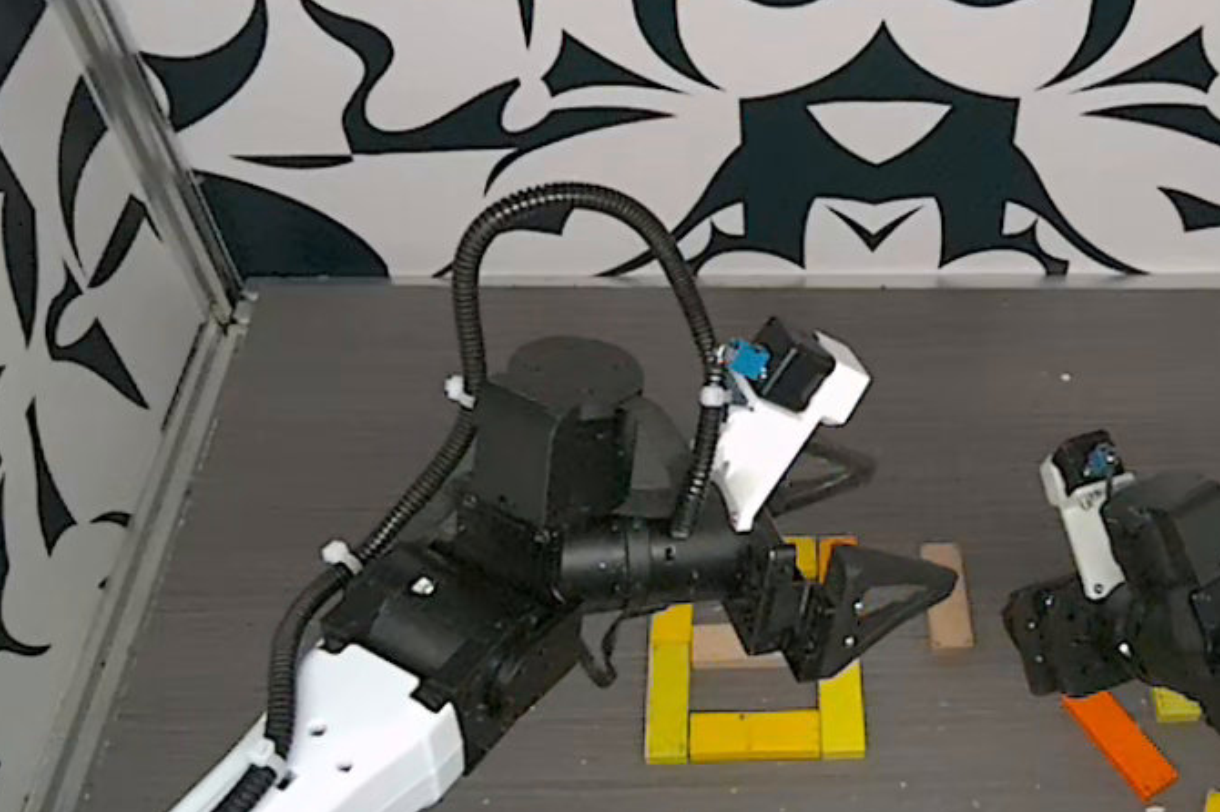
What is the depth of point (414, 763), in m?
0.503
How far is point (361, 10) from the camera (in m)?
1.052
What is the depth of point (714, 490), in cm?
64.1
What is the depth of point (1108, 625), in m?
0.787
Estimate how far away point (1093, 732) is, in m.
0.956
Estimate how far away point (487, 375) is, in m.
0.558
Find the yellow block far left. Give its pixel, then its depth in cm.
(667, 712), 96.1 cm
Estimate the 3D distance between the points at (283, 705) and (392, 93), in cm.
74.5
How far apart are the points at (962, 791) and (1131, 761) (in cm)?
11.7
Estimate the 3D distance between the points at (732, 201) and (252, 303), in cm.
44.4
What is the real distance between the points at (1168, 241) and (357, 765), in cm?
94.2
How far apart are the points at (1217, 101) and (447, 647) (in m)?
0.850
